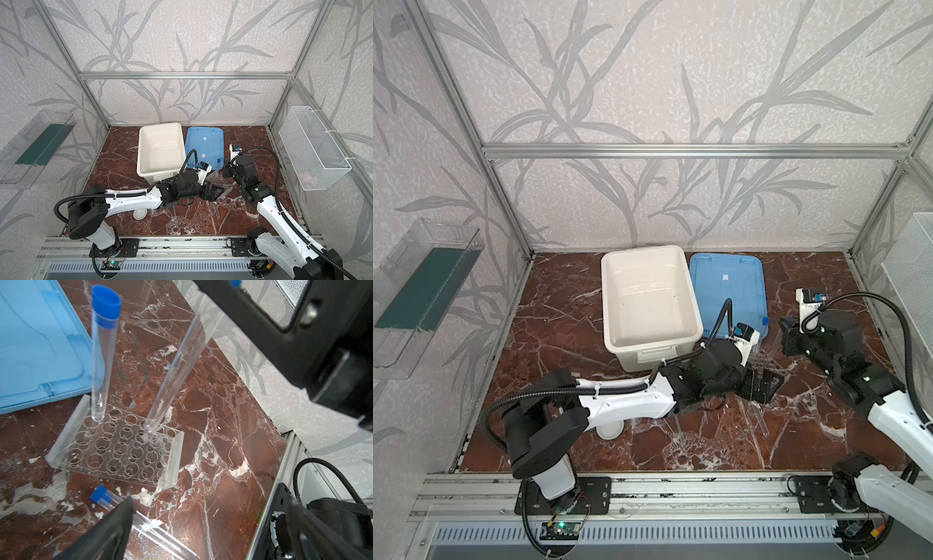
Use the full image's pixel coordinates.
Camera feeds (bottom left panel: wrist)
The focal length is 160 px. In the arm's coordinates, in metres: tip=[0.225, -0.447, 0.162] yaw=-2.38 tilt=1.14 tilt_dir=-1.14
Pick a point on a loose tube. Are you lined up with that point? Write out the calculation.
Loose tube: pixel (153, 531)
Where the gripper would land if lowered straight down: (139, 519)
Error right in the image ≈ 0.020 m
Error up in the image ≈ -0.011 m
Image right, in the arm's axes = (cos(yaw), sin(yaw)) = (cos(-2.38), sin(-2.38)) = (-0.724, -0.690)
Image up, in the arm's axes = (-sin(yaw), cos(yaw)) = (0.690, -0.724)
Move = error right × image right + error up × image up = 0.020 × (-0.724, -0.690) + (-0.011) × (0.690, -0.724) = (-0.022, -0.006) m
Goal = tip + move = (0.225, -0.447) + (-0.022, -0.006) = (0.203, -0.453) m
Distance to move = √((-0.022)² + (-0.006)²) = 0.023 m
Lined up (within 0.02 m)? 0.023 ≥ 0.02, so no
